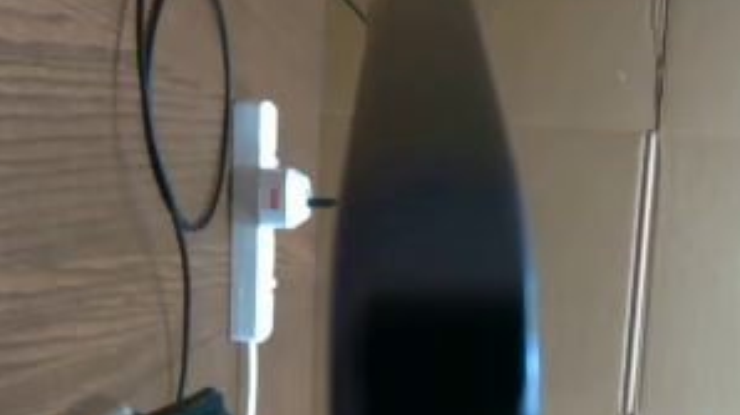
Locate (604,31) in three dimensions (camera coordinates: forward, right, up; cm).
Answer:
(107.4, 31.1, 23.0)

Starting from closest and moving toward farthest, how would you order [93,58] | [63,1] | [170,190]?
[63,1] < [93,58] < [170,190]

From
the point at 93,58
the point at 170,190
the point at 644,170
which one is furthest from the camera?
the point at 644,170

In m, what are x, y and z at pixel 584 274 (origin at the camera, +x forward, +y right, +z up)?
(1.073, 0.292, -0.092)

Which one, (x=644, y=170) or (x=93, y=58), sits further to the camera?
(x=644, y=170)

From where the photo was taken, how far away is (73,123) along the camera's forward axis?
16.61 inches

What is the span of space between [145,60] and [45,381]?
8.02 inches

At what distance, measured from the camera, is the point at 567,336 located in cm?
107.4

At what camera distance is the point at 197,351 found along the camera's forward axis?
0.620 metres

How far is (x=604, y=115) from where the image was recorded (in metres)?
1.073

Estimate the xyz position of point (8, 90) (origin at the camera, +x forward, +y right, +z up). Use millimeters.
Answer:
(364, -153, 48)

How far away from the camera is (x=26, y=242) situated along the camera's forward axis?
0.379m

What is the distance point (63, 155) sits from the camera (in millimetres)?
413

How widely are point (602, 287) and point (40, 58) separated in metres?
0.841

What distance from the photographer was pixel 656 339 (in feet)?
3.486

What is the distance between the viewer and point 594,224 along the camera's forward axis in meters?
1.072

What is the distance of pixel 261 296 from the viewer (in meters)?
0.712

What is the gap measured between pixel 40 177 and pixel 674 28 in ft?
2.949

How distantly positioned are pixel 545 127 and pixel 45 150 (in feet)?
2.597

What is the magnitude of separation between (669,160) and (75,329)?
33.62 inches

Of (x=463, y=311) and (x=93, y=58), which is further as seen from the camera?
(x=93, y=58)

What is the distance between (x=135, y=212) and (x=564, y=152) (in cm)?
70.8
